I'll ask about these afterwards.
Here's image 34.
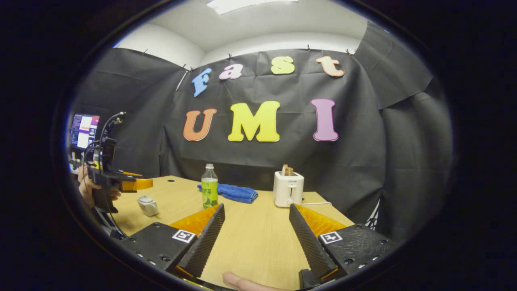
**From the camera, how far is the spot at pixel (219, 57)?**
about 1.113 m

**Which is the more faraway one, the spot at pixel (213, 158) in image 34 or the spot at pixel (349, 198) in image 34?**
the spot at pixel (213, 158) in image 34

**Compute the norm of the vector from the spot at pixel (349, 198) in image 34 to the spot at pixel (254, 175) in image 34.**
about 0.628 m

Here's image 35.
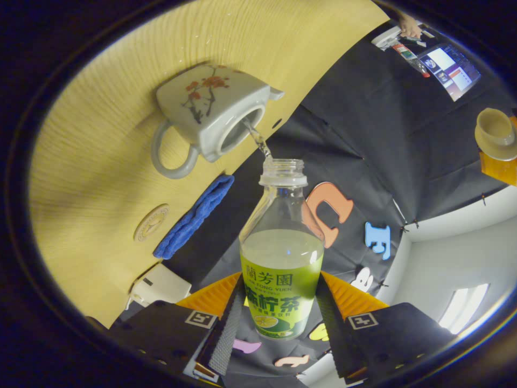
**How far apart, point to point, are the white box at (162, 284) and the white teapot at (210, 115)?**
about 0.575 m

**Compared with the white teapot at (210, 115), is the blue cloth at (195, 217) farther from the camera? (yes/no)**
yes

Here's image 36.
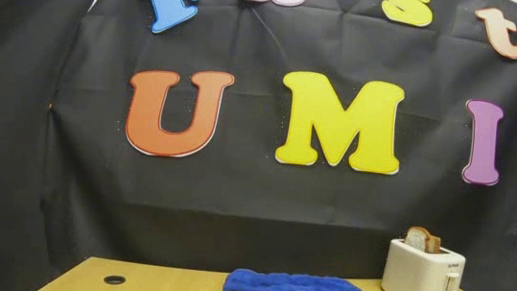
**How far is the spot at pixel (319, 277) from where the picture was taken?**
about 0.654 m

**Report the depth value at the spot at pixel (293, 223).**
about 0.738 m

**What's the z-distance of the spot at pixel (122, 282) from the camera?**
about 0.581 m

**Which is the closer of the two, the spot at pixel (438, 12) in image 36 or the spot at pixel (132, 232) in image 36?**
the spot at pixel (132, 232) in image 36

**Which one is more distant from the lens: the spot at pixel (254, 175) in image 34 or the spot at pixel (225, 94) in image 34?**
the spot at pixel (225, 94) in image 34

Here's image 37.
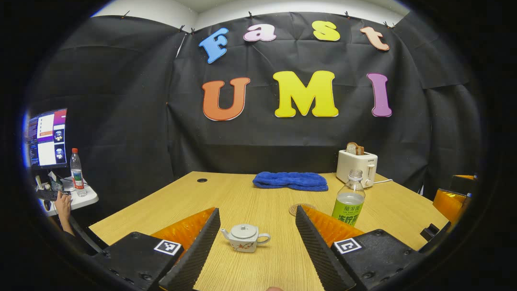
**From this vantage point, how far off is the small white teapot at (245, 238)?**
about 0.232 m

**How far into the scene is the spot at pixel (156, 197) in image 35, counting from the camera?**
about 0.249 m

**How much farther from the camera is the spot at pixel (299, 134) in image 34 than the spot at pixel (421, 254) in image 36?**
0.181 m

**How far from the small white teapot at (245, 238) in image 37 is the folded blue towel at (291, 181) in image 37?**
about 0.412 m

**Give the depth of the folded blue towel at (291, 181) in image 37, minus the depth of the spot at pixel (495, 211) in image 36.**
-0.096 m

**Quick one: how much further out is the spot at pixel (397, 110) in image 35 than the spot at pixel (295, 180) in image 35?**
about 0.389 m

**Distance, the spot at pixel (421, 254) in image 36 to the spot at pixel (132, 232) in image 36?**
about 0.731 m

